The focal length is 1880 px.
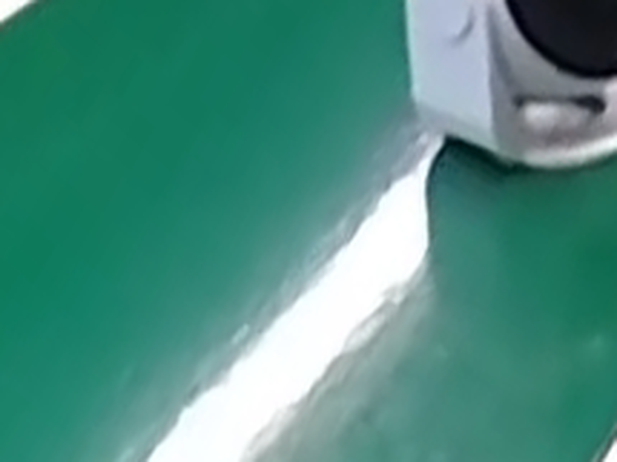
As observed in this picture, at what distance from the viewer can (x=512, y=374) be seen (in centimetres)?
74.9

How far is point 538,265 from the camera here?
2.618ft

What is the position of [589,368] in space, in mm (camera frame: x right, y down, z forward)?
(119, 58, 796)

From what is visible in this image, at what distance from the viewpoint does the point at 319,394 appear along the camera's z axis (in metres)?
0.663

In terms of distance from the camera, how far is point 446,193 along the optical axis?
781mm

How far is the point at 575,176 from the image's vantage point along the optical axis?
800 millimetres

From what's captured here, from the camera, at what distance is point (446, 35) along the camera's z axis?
2.488ft

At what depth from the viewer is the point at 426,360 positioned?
0.664m

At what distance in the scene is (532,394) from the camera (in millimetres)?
744

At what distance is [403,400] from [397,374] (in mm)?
14

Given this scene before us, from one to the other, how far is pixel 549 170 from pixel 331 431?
206 millimetres

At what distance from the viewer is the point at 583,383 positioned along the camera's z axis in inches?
30.93

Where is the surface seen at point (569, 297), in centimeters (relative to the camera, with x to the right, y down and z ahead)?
(11.1, 2.8, 80.2)

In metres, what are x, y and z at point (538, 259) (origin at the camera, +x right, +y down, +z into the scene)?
(0.097, 0.012, 0.799)
